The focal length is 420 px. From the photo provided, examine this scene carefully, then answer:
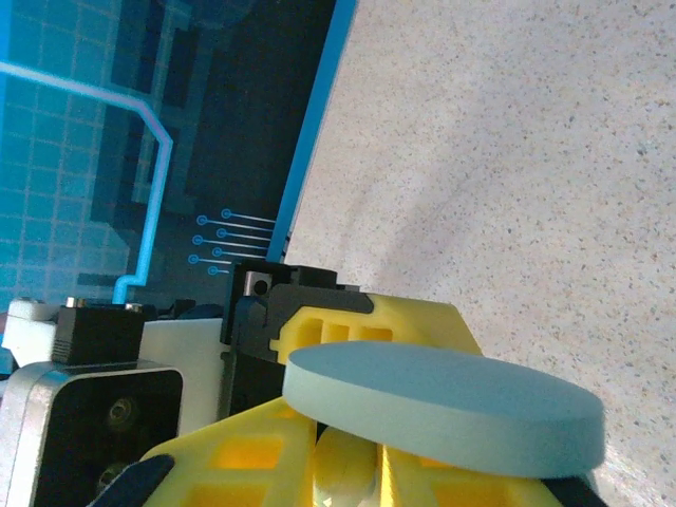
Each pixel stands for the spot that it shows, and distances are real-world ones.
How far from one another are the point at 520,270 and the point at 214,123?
52.1 cm

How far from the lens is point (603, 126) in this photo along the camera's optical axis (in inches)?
12.68

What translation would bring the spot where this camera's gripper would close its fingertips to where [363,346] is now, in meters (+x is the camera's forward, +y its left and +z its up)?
(0.000, -0.004, 0.015)

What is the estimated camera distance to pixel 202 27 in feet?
1.979

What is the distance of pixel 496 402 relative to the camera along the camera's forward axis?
2.46 inches

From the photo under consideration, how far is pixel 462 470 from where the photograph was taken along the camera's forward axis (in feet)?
0.191

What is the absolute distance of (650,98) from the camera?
0.298m

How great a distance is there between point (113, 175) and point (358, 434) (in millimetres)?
668

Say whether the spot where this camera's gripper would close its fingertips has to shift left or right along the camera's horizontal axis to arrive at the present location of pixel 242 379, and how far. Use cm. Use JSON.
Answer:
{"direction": "left", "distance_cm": 3.6}

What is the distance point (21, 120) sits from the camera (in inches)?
21.17

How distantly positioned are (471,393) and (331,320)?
61 mm

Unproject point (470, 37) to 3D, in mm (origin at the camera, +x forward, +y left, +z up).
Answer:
(438, -140, 236)

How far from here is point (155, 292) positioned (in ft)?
2.360

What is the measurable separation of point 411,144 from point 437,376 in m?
0.455

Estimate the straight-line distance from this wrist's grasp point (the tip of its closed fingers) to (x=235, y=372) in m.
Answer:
0.064

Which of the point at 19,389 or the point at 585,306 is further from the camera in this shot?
the point at 585,306

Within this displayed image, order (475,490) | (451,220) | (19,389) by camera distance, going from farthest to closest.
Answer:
(451,220) > (19,389) > (475,490)

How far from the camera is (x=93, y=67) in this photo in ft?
1.821

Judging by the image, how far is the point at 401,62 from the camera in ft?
1.715

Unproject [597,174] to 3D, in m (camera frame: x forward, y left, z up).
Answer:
(0.322, -0.203, 0.065)

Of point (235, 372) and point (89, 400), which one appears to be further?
point (235, 372)

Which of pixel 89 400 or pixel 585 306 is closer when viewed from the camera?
pixel 89 400

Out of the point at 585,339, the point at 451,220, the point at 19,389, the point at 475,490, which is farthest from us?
the point at 451,220

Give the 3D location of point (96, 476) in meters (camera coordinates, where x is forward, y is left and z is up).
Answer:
(0.108, 0.064, -0.058)

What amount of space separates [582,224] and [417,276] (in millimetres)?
180

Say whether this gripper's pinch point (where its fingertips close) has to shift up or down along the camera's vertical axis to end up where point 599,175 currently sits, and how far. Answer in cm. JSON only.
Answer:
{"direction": "up", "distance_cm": 9.9}

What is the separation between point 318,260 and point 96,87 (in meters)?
0.393
